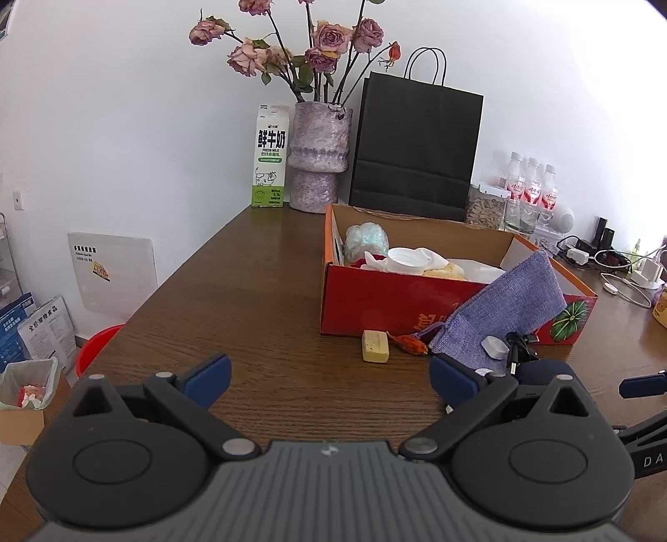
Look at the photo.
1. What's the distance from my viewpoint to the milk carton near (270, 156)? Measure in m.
0.629
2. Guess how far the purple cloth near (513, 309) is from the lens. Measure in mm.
264
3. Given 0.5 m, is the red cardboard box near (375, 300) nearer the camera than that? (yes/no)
Yes.
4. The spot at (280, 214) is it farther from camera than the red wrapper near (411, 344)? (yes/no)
Yes.
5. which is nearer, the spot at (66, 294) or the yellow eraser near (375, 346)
yellow eraser near (375, 346)
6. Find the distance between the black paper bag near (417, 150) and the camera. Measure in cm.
59.6
